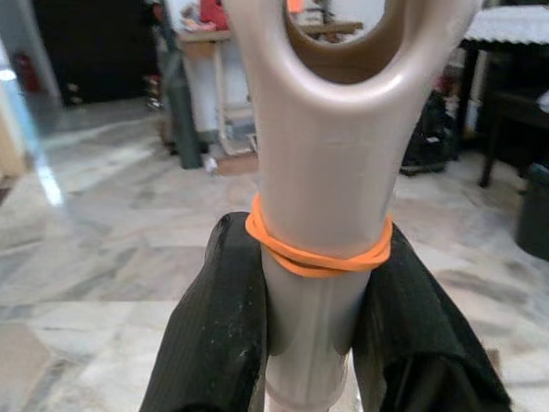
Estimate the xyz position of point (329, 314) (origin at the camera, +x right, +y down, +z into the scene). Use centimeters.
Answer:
(1.0, 2.0, 6.9)

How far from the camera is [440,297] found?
0.226 feet

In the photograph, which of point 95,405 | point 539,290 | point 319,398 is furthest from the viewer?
point 539,290

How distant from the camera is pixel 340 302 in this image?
68 millimetres

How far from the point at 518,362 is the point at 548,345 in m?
0.126

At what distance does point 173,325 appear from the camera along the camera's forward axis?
0.213 feet

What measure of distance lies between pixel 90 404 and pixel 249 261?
1083mm

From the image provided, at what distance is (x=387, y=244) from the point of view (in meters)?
0.064

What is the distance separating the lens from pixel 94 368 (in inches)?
40.08

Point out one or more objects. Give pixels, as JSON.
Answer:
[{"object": "beige plastic broom handle", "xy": [323, 169]}, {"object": "orange rubber band", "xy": [324, 260]}]

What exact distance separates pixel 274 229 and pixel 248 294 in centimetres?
1.4

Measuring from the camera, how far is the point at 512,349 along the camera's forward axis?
1.015 meters

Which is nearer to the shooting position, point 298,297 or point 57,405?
point 298,297

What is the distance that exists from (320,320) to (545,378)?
1.179 meters

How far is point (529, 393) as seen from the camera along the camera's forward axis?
0.912m

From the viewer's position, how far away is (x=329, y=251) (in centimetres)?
5.9

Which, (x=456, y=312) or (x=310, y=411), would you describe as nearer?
(x=456, y=312)

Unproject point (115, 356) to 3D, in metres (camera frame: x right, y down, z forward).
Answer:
(-0.441, 0.418, 1.047)
